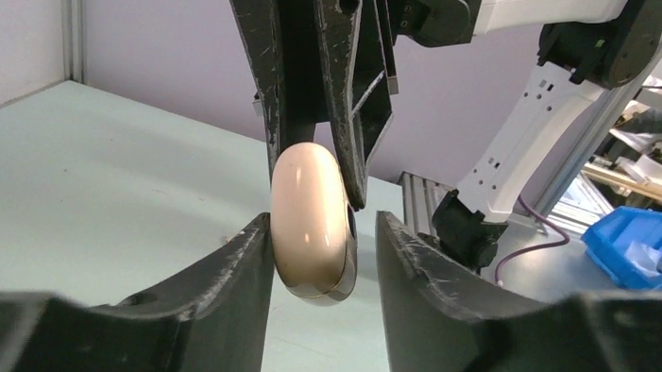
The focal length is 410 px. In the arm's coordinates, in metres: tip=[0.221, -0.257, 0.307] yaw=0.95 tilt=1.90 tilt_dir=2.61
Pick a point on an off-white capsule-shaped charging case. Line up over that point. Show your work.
Off-white capsule-shaped charging case: pixel (313, 229)
Where the gripper would land: (324, 221)
Error right in the picture ≈ -0.007 m
Error up in the picture ≈ -0.025 m
Picture right, in the arm's axes = (cos(yaw), sin(yaw)) = (cos(0.95), sin(0.95)) = (0.582, 0.813)
Picture up, in the arm's axes = (-sin(yaw), cos(yaw)) = (-0.813, 0.582)
Move = error right · picture right + error up · picture up = -0.007 · (0.582, 0.813) + (-0.025) · (-0.813, 0.582) = (0.016, -0.020) m
New position = tip + move = (0.221, -0.257) + (0.016, -0.020) = (0.237, -0.277) m
Distance to move = √(0.016² + (-0.020)²) = 0.026 m
Lined up to begin with (within 0.02 m)? 0.026 ≥ 0.02, so no
